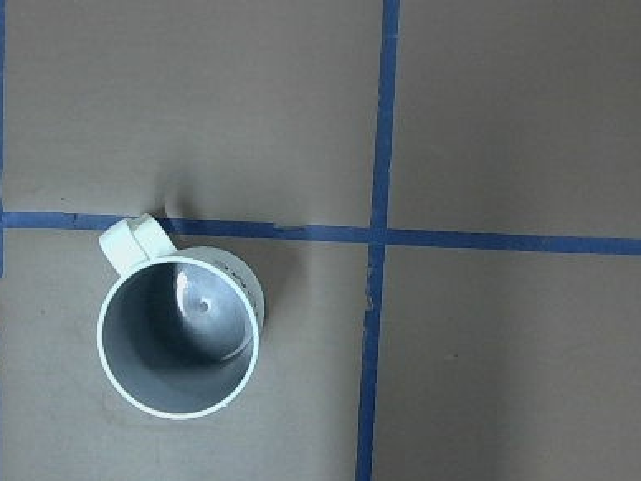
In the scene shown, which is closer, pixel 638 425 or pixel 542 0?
pixel 542 0

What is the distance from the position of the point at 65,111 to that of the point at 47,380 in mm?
168

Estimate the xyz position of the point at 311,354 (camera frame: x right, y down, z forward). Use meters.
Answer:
(-0.006, 0.071, 0.480)

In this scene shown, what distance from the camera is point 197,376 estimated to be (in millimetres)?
446

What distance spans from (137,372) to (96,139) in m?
0.147

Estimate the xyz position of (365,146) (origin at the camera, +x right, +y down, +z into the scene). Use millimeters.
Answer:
(27, -57, 466)

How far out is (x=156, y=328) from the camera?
0.464 m

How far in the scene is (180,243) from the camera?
1.546 ft

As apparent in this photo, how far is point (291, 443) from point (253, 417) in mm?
29

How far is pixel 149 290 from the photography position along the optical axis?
0.456 metres

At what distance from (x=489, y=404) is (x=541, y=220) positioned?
118 millimetres

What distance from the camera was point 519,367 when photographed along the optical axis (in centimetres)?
48.3

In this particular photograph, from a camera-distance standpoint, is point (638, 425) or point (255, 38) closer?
point (255, 38)

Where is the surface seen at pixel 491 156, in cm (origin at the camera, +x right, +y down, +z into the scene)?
(10.2, -5.0, 46.7)

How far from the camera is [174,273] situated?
18.56 inches

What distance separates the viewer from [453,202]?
47.0cm

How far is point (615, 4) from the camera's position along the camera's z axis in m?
0.456

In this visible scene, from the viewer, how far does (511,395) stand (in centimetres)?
48.6

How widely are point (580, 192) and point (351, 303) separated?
15.3 centimetres

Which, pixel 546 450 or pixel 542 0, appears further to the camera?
pixel 546 450
